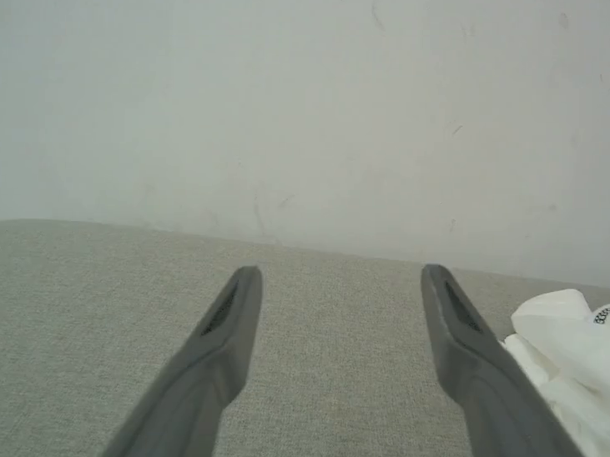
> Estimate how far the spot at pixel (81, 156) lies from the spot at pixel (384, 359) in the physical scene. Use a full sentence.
The distance separating the spot at pixel (384, 359) and the spot at pixel (81, 156) is roughly 48.0 cm.
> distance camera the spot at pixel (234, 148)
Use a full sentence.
From where the picture was taken, the spot at pixel (234, 148) is about 53.4 cm away.
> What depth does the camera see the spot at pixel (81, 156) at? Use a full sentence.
The camera sees the spot at pixel (81, 156) at a depth of 56.5 cm.
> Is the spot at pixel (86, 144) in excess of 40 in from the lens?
no
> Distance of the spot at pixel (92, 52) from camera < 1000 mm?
yes
